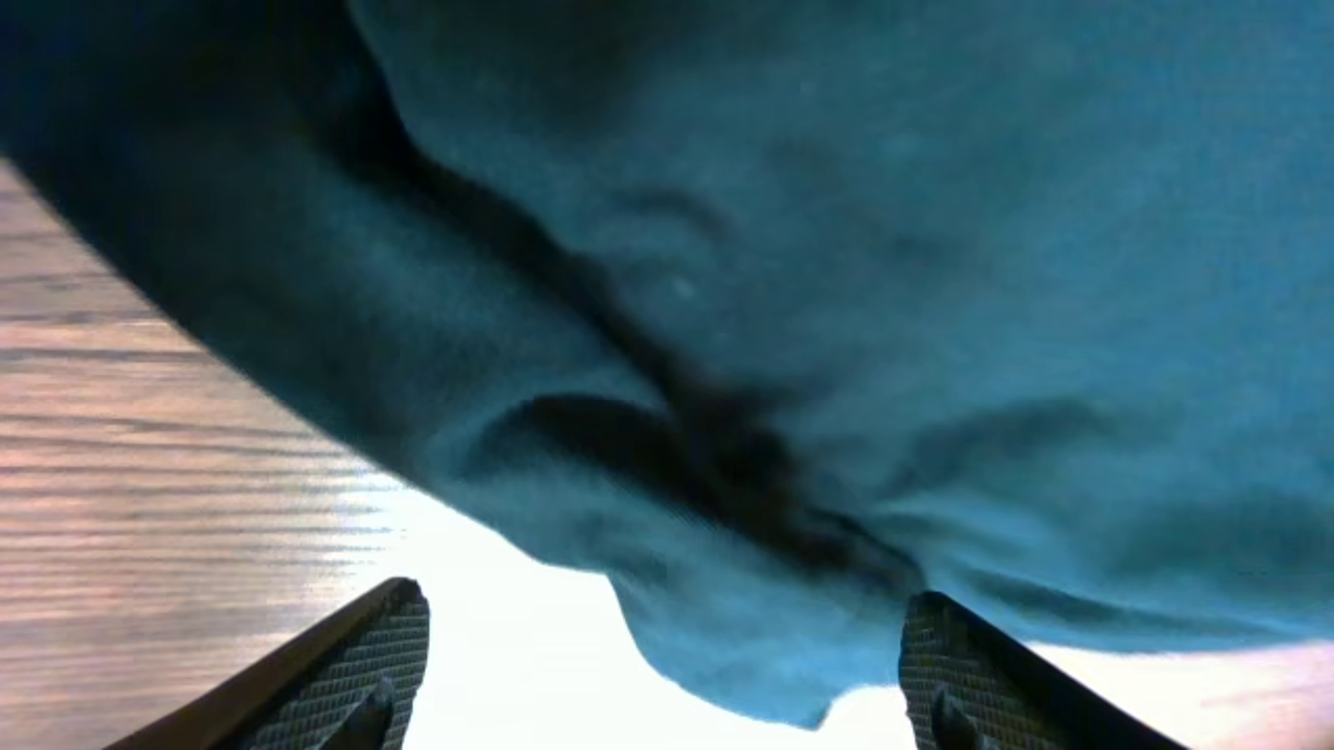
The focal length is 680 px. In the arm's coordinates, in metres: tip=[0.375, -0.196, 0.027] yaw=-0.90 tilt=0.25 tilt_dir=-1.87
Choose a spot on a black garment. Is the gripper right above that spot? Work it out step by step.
Black garment: at (807, 292)
Where the gripper would land: (647, 518)
Error right in the picture ≈ 0.029 m
Error up in the picture ≈ 0.030 m
Picture right, in the arm's axes = (cos(yaw), sin(yaw)) = (cos(-0.90), sin(-0.90)) = (0.622, -0.783)
Picture up, in the arm's axes = (-sin(yaw), cos(yaw)) = (0.783, 0.622)
Move = error right × picture right + error up × picture up = 0.029 × (0.622, -0.783) + 0.030 × (0.783, 0.622) = (0.042, -0.004) m
Goal = tip + move = (0.375, -0.196) + (0.042, -0.004) = (0.417, -0.200) m
Length of the move = √(0.042² + (-0.004)²) = 0.042 m
Lined up (within 0.02 m)? 0.042 ≥ 0.02, so no
